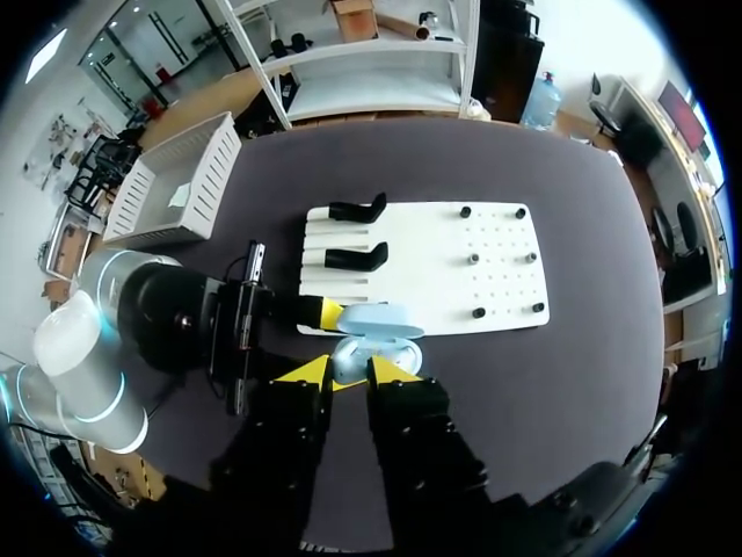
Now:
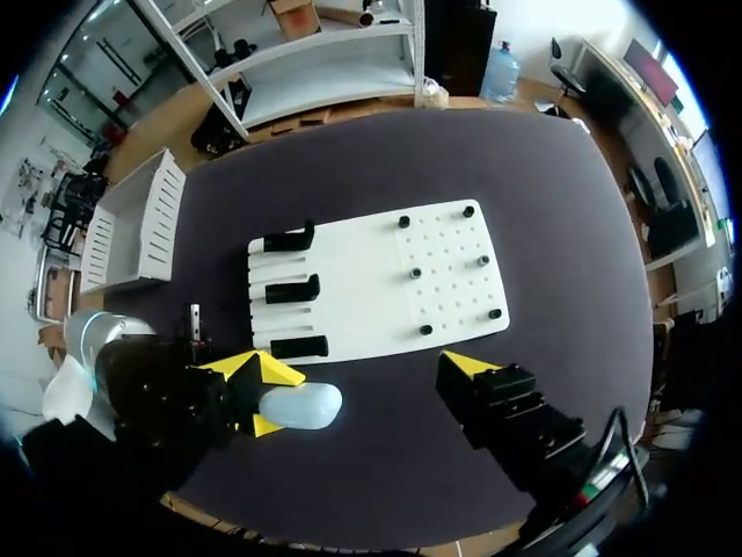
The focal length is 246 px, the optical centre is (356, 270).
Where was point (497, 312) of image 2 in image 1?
[541, 306]
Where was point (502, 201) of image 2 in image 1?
[547, 210]
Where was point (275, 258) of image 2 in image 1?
[336, 227]
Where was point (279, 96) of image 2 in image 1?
[327, 95]
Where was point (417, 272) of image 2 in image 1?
[476, 257]
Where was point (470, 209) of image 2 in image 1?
[522, 211]
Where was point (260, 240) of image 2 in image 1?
[323, 208]
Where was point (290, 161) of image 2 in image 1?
[356, 144]
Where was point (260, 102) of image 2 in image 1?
[307, 98]
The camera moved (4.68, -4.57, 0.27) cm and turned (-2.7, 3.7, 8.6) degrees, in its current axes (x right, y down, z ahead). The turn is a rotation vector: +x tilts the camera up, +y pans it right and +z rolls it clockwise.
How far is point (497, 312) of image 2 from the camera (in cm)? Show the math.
Match in image 1: (541, 306)
Lens distortion: too large to triangulate
Estimated depth ≈ 23.0 cm
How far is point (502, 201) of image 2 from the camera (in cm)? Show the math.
Match in image 1: (547, 210)
Lens distortion: too large to triangulate
Estimated depth ≈ 27.3 cm
